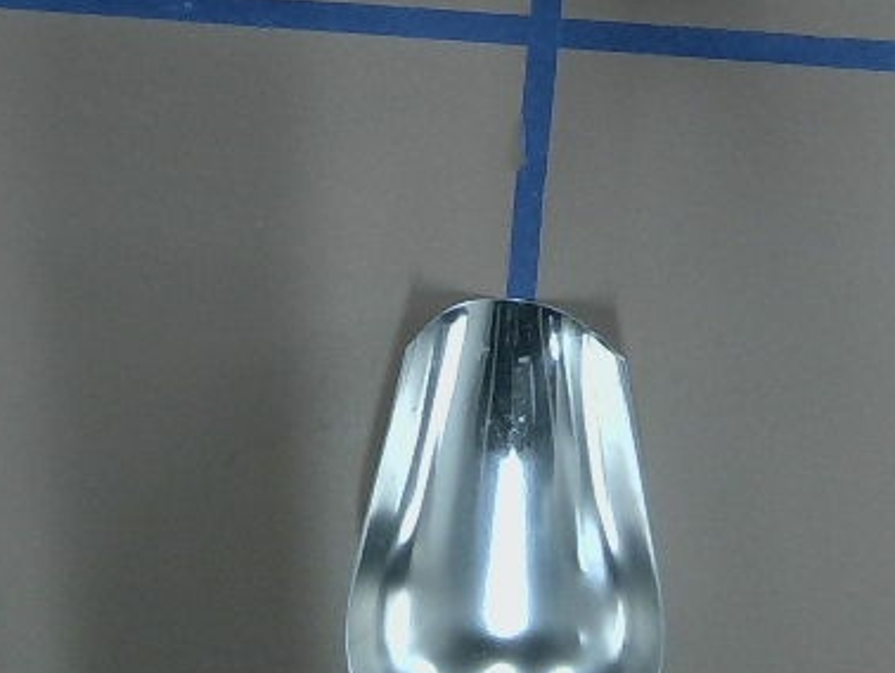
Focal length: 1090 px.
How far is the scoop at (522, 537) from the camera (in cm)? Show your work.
Real size ~ 9.1 cm
Edges: (363, 537), (649, 537)
Apparent size = 649 - 363 = 286 px
Depth = focal length * real size / apparent size = 1090 * 9.1 / 286 = 34.7 cm
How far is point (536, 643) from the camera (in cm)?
34.2
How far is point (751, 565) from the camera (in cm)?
36.9
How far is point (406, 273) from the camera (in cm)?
36.7
